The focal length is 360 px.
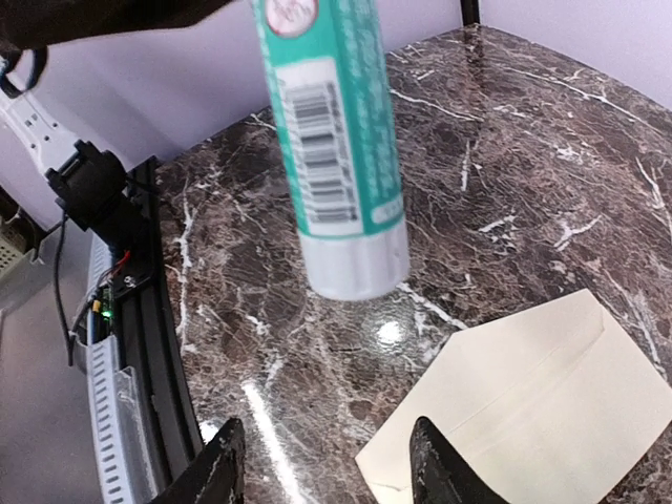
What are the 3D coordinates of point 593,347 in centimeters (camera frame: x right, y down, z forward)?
(19.6, 6.9, 20.7)

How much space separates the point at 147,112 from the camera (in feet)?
1.73

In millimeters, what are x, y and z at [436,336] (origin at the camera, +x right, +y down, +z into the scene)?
(84, 64, 261)

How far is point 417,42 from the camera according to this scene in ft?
1.96

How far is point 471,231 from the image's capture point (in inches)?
12.16

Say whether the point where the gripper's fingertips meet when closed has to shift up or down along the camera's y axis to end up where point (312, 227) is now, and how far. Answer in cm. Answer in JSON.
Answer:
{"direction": "up", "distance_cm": 5.7}

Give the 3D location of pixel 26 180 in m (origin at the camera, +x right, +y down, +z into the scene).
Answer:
(-0.541, -0.132, 0.485)

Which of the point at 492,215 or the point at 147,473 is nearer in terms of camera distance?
the point at 147,473

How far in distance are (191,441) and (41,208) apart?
22.11 inches

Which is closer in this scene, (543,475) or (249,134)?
(543,475)

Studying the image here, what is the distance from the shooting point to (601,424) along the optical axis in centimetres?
17.8

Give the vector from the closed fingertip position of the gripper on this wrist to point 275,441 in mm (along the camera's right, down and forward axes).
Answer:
(-38, 89, 150)

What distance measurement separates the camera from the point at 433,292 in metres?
0.28

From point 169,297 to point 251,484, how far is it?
216mm

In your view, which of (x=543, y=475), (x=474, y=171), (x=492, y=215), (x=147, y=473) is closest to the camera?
(x=543, y=475)

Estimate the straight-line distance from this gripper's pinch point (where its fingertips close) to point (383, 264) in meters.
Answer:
0.06

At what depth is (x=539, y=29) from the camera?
0.51m

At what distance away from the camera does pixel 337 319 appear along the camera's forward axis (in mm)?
294

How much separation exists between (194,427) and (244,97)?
21.00 inches

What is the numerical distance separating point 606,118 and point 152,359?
60.6 cm

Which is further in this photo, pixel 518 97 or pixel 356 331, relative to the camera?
pixel 518 97

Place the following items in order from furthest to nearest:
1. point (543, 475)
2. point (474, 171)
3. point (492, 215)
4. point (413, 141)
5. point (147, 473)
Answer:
point (413, 141) → point (474, 171) → point (492, 215) → point (147, 473) → point (543, 475)

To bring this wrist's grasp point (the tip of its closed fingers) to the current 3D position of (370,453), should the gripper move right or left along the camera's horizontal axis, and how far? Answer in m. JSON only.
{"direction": "right", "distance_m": 0.030}

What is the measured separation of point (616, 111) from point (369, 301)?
1.403ft

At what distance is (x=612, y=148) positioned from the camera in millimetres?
317

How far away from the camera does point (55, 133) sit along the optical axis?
0.30 metres

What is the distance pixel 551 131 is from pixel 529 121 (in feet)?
0.11
